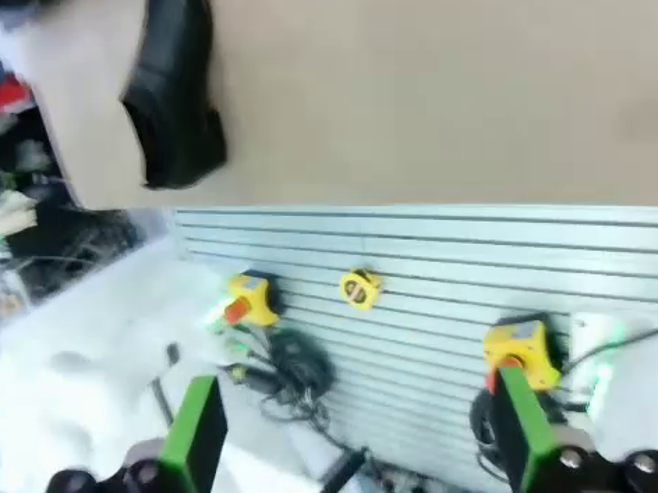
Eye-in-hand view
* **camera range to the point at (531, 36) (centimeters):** 31.5
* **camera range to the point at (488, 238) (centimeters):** 57.8
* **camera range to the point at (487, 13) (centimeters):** 32.8
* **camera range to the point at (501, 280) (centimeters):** 59.2
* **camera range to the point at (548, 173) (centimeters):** 35.8
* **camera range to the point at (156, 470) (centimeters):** 9.5
